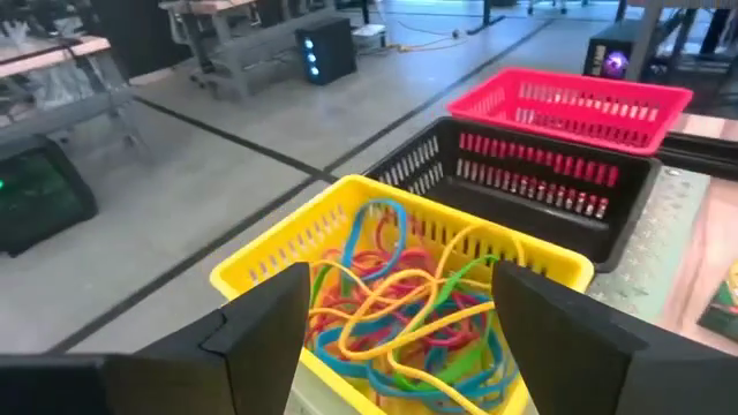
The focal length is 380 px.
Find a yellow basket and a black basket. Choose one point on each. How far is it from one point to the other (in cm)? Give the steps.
Yellow basket: at (311, 232), depth: about 23.2 cm
Black basket: at (559, 189), depth: about 26.7 cm
Offset across the image: about 17.5 cm
Depth offset = 26.7 - 23.2 = 3.5 cm
Distance = sqrt(offset across the image^2 + depth offset^2) = sqrt(17.5^2 + 3.5^2) = 17.8 cm
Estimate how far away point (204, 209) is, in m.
2.132
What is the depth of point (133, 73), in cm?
388.6
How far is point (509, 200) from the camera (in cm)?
29.5
